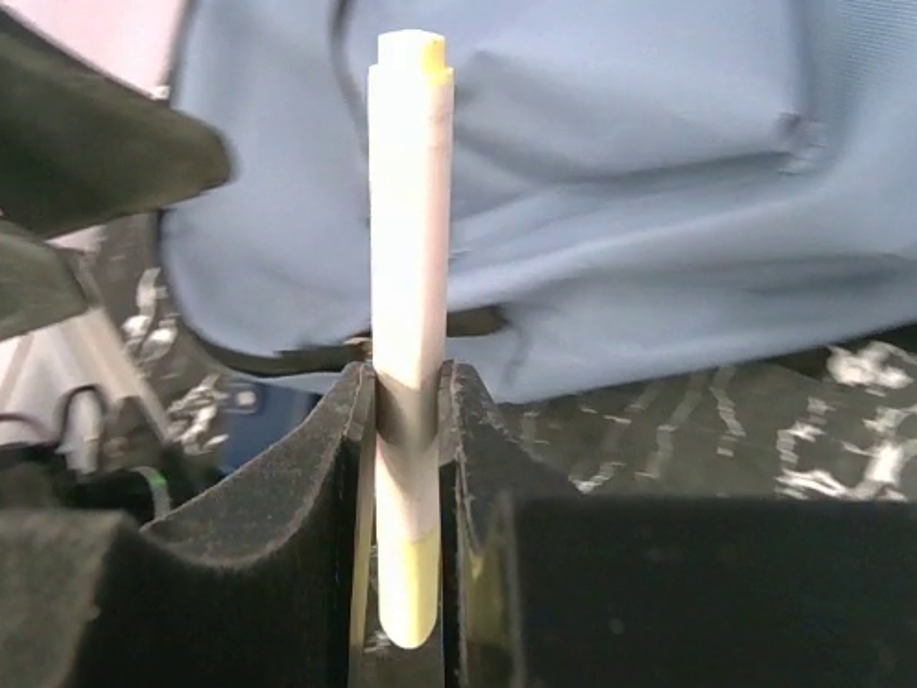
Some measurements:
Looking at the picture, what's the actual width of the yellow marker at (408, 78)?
1.2 centimeters.
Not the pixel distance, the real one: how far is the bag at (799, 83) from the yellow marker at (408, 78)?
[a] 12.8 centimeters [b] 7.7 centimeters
a
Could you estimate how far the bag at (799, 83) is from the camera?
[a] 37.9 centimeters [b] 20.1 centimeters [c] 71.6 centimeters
b
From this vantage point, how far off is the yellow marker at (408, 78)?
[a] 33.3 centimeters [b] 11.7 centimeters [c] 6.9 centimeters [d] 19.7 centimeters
b
